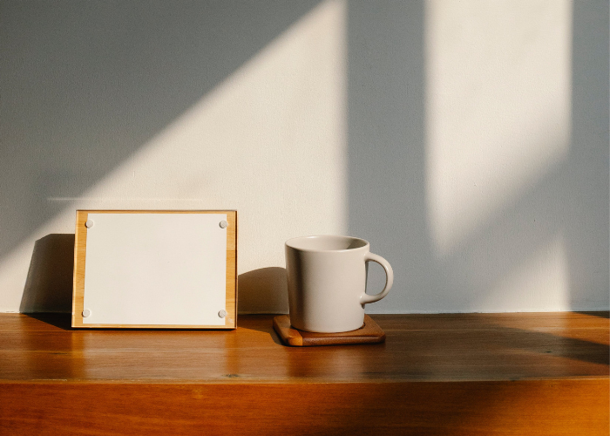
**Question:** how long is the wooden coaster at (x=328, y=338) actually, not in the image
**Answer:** 10.7 centimeters.

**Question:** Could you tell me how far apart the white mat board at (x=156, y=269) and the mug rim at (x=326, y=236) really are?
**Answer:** 18.5 centimeters.

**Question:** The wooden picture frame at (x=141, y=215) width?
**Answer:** 17.1 centimeters.

